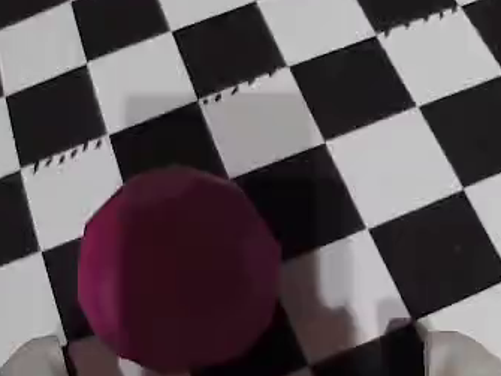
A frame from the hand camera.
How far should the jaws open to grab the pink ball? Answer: 3.1 centimetres.
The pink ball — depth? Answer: 12.0 centimetres.
